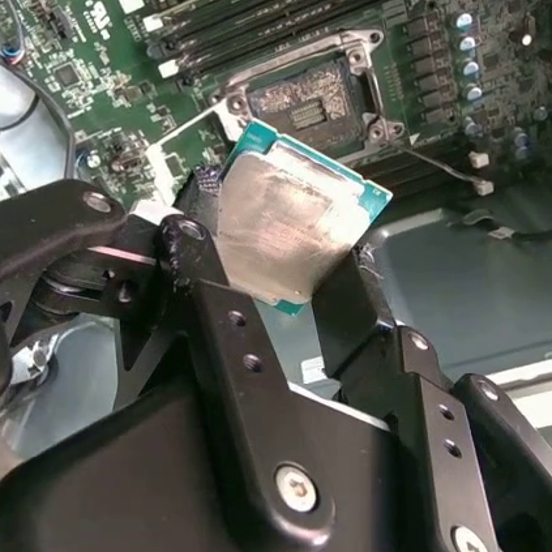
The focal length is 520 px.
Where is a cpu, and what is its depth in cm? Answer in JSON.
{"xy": [285, 222], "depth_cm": 14.3}
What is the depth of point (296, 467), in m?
0.065
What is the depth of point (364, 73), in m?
0.290
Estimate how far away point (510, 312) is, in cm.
25.9
